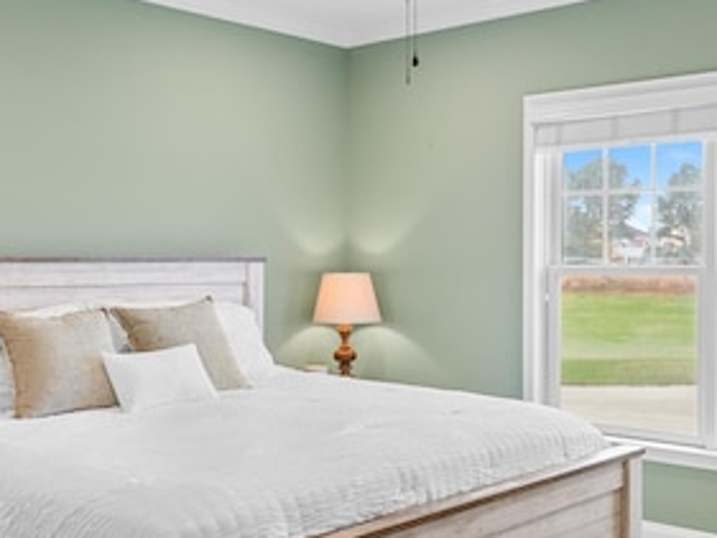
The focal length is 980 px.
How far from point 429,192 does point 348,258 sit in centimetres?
73

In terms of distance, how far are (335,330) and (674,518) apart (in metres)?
2.13

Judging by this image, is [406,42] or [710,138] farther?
[406,42]

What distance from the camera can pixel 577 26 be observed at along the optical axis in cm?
470

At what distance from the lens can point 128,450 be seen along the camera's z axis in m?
2.90

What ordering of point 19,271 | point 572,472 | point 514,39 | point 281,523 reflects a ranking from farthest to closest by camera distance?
1. point 514,39
2. point 19,271
3. point 572,472
4. point 281,523

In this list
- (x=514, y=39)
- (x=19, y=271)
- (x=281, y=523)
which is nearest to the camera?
(x=281, y=523)

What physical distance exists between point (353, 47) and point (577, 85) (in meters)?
1.56

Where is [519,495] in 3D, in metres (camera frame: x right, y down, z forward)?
(0.50, 0.70, 3.03)

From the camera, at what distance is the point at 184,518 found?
2.30 metres

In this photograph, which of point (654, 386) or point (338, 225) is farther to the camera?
point (338, 225)

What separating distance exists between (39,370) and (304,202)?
229cm

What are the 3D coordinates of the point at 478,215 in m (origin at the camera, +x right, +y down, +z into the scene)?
(0.64, -0.29, 5.13)

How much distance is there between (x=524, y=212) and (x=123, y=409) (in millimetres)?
2289

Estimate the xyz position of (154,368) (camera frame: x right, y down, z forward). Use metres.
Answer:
(-0.75, 0.36, 3.67)

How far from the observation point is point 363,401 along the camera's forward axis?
3.71m

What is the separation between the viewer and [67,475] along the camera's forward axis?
2.66m

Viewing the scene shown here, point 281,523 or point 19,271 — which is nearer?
point 281,523

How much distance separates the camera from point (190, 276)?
4.77m

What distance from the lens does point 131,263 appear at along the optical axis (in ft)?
14.8

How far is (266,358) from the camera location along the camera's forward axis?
14.8 feet

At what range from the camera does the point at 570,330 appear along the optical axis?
488 cm

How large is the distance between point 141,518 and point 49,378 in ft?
4.44
